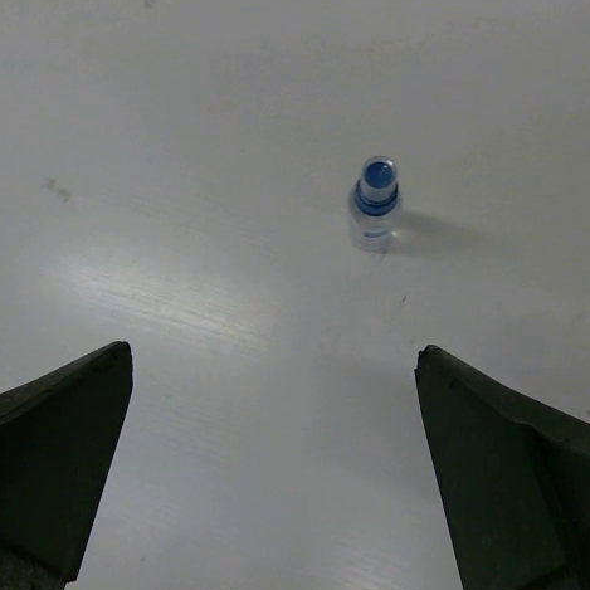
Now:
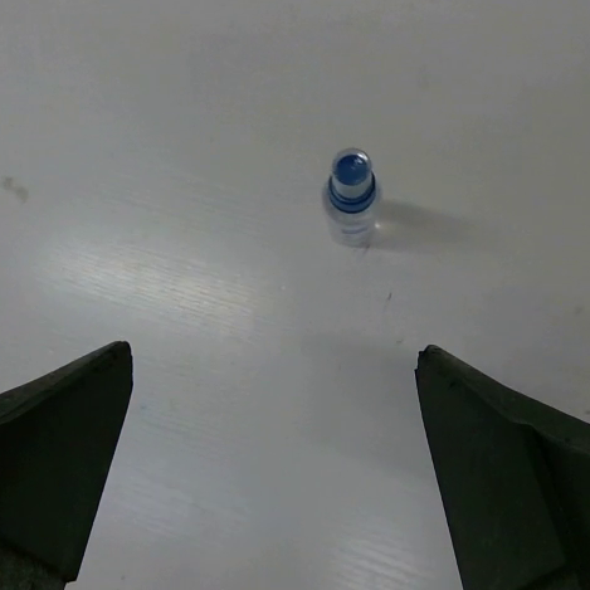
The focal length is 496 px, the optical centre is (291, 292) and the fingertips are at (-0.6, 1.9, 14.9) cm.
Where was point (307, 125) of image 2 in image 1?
[332, 139]
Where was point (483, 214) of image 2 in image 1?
[495, 226]
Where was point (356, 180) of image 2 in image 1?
[383, 184]
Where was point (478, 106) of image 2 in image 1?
[494, 125]
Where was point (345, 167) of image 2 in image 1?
[373, 172]
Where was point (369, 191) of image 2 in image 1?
[392, 197]
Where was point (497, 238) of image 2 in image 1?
[507, 249]
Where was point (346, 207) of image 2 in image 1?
[371, 209]
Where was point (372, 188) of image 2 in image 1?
[395, 194]
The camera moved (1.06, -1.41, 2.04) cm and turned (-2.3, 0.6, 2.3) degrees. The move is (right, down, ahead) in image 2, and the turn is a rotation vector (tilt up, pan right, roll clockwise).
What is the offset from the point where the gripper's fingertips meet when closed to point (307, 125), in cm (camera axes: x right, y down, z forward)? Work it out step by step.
Match in image 1: (332, 139)
Lens distortion: small
Corrected for the turn = (332, 139) rotated by (2.3, -0.6, -2.3) degrees = (321, 116)
Shift in x = 321 - 307 = 14 px
Pixels from centre = 321 - 291 = 30 px
Depth = (focal length * move right - pixels from centre * move ahead) / shift = (496 * 1.06 - 30 * 2.04) / 14 = (525.76 - 61.2) / 14 = 464.56 / 14 = 33.2 cm
Right of the camera = (x - centre x) * depth / focal length = (307 - 291) * 33.2 / 496 = 1.1 cm
Down from the camera = (y - centre y) * depth / focal length = (125 - 292) * 33.2 / 496 = -11.2 cm
Offset = (right, down, depth) - fingertips = (1.1, -11.2, 33.2) - (-0.6, 1.9, 14.9) = (1.7, -13.1, 18.3) cm
If I closed now, would that point be between the fingertips? no
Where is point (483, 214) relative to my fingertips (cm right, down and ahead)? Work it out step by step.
Match in image 1: (495, 226)
Lens distortion: small
Corrected for the turn = (495, 226) rotated by (2.3, -0.6, -2.3) degrees = (487, 198)
Shift in y = 198 - 214 = -16 px
Pixels from centre = 198 - 292 = -94 px
Depth = (focal length * move down - pixels from centre * move ahead) / shift = (496 * (-1.41) - (-94) * 2.04) / (-16) = (-699.36 - (-191.76)) / (-16) = -507.6 / (-16) = 31.7 cm
Right of the camera = (x - centre x) * depth / focal length = (483 - 291) * 31.7 / 496 = 12.3 cm
Down from the camera = (y - centre y) * depth / focal length = (214 - 292) * 31.7 / 496 = -5.0 cm
Offset = (right, down, depth) - fingertips = (12.3, -5.0, 31.7) - (-0.6, 1.9, 14.9) = (12.9, -6.9, 16.8) cm
If I closed now, would that point be between the fingertips? no
